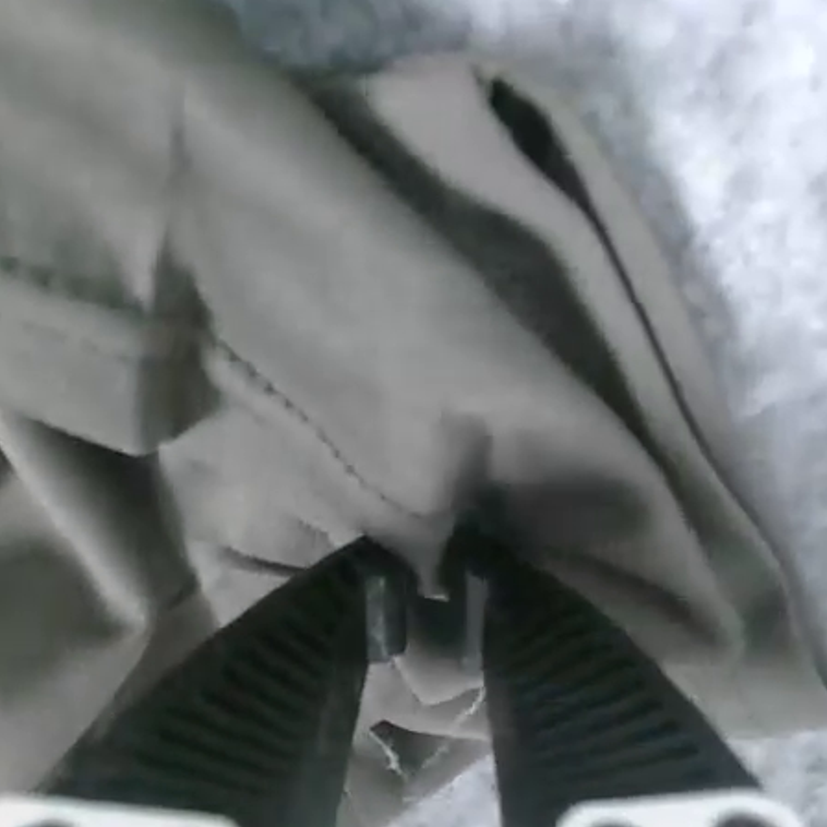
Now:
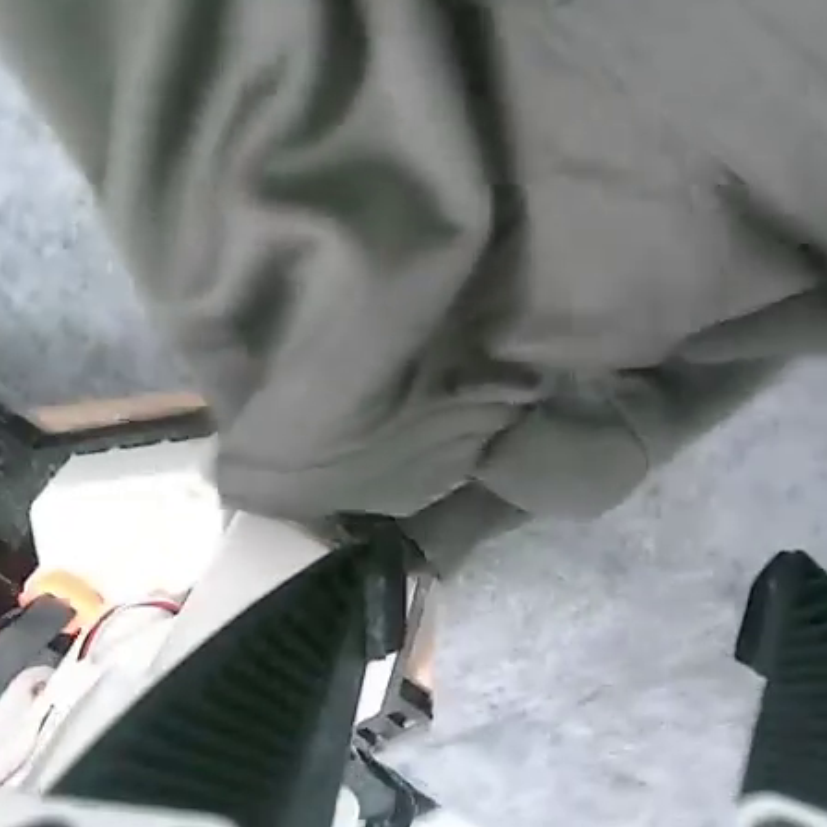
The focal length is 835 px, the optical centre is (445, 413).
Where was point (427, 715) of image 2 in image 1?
out of view
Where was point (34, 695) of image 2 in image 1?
out of view
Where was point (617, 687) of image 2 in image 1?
out of view
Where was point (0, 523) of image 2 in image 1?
out of view
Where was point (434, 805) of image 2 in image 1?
out of view
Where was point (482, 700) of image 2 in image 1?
out of view
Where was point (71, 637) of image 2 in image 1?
out of view
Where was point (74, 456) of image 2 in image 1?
out of view
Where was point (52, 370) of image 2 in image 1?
out of view
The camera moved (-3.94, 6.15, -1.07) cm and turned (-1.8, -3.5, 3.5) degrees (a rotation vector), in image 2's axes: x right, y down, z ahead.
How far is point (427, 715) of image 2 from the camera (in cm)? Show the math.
In image 1: out of view, so can't triangulate
Estimated depth ≈ 26.4 cm
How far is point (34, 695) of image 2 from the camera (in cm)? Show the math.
In image 1: out of view, so can't triangulate
Estimated depth ≈ 23.1 cm
